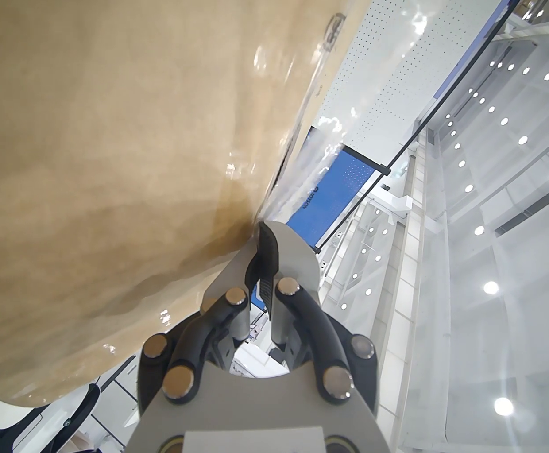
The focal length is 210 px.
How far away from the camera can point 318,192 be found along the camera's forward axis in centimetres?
272.9

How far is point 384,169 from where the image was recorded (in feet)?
7.137

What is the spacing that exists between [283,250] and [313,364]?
0.044 m

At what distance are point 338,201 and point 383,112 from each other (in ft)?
3.567

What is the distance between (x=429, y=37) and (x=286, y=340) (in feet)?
7.418

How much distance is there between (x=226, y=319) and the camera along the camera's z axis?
0.075 m

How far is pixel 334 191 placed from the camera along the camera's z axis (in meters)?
2.612

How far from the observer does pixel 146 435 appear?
0.048 meters

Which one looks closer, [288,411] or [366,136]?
[288,411]

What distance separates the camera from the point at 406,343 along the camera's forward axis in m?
4.188

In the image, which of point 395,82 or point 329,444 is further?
point 395,82

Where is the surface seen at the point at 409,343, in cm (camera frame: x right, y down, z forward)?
(266.1, 236.7, 417.3)

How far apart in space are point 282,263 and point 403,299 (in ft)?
18.061

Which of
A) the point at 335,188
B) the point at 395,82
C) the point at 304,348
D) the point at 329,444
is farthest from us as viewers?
the point at 335,188

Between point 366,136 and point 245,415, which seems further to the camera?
point 366,136

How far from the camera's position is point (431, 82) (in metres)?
1.615

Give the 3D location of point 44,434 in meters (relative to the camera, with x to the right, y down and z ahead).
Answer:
(-1.100, 0.988, 0.822)

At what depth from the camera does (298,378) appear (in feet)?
0.196

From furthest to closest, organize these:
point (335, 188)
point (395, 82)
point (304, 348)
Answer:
point (335, 188) → point (395, 82) → point (304, 348)

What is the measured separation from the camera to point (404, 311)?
4.465 m

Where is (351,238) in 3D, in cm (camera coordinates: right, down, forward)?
(227.5, 47.8, 655.8)

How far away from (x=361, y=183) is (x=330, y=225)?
771mm
